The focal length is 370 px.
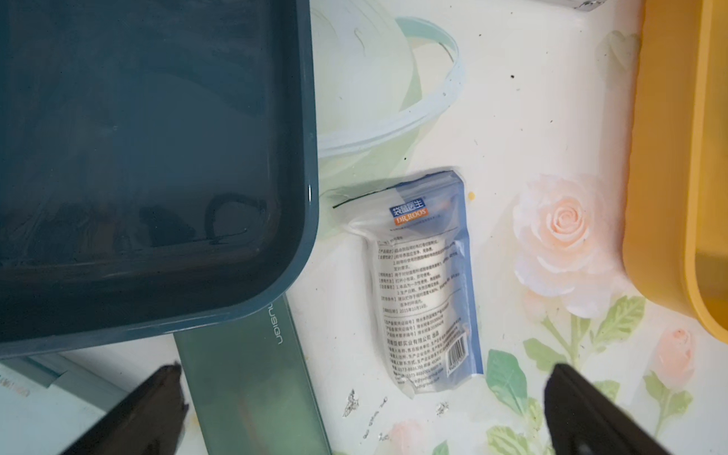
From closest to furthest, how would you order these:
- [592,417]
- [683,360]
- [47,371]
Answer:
1. [592,417]
2. [47,371]
3. [683,360]

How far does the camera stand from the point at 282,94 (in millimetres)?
258

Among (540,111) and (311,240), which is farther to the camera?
(540,111)

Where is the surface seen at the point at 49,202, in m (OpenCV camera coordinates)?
(-0.198, -0.016, 0.240)

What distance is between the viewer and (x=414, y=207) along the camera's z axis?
0.266 m

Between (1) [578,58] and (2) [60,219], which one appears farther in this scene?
(1) [578,58]

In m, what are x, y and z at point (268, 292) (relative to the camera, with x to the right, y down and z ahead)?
(-0.050, 0.030, 0.202)

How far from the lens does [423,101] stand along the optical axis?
0.285 m

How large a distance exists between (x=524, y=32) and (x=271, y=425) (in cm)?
33.6

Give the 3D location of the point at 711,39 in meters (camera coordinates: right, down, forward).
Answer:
(0.325, -0.164, 0.328)

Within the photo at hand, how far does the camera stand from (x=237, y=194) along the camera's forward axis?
0.260 m

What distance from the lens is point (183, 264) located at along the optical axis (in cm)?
25.7

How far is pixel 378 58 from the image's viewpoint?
0.907ft

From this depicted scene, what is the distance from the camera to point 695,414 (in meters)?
0.346

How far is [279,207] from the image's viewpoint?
0.264 meters

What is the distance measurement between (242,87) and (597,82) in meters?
0.296

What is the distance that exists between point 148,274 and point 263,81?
0.142m

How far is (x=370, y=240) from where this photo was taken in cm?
26.6

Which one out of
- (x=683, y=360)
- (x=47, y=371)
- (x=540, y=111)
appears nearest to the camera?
(x=47, y=371)

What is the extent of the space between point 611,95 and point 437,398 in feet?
0.919

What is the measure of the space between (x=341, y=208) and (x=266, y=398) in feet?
0.406

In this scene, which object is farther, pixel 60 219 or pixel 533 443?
pixel 533 443

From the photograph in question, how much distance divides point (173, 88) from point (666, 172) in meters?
0.356
